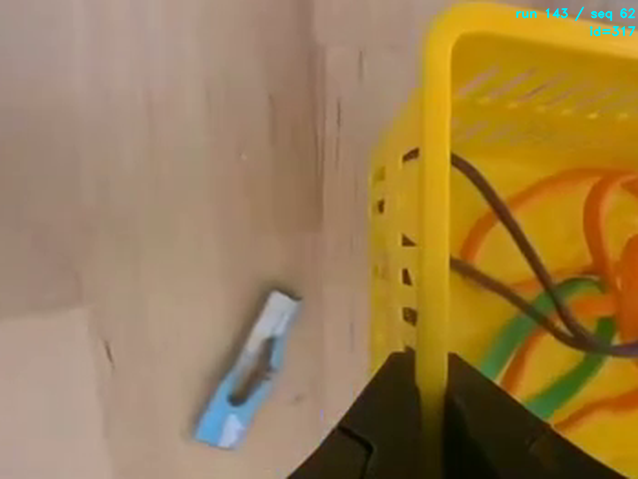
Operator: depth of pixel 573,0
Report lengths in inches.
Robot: 11.4 inches
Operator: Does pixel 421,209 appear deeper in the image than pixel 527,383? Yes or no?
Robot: no
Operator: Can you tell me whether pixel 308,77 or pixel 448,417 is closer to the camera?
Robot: pixel 448,417
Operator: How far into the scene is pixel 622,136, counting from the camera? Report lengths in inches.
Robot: 6.0 inches
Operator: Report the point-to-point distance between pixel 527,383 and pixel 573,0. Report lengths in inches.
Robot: 8.4 inches
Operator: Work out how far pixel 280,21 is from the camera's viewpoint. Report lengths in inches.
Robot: 9.1 inches
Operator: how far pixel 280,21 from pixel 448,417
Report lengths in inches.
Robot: 7.4 inches
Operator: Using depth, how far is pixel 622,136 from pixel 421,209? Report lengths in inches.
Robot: 3.6 inches
